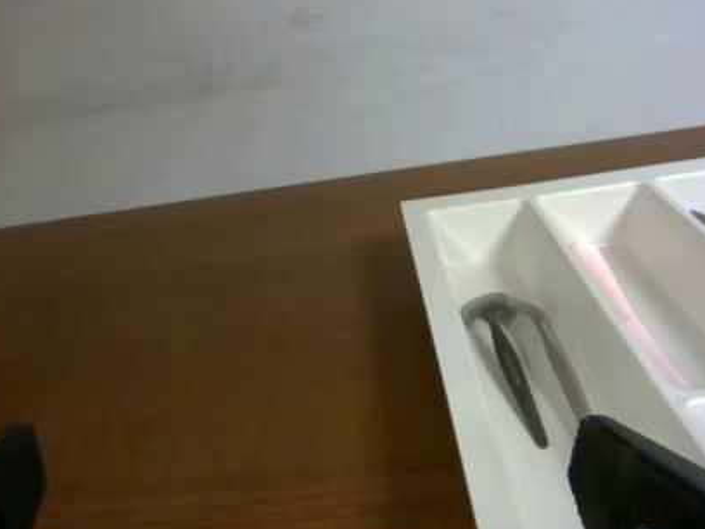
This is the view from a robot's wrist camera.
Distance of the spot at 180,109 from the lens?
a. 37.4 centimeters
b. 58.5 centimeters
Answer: b. 58.5 centimeters
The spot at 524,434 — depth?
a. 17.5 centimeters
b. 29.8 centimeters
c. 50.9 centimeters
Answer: b. 29.8 centimeters
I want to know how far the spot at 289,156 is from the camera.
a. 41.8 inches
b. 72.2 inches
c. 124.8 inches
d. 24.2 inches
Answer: d. 24.2 inches
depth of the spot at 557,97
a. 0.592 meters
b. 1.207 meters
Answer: a. 0.592 meters
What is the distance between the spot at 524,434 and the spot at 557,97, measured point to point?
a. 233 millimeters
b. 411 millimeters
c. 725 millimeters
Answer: b. 411 millimeters
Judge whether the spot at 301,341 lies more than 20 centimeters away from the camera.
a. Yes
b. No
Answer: a. Yes
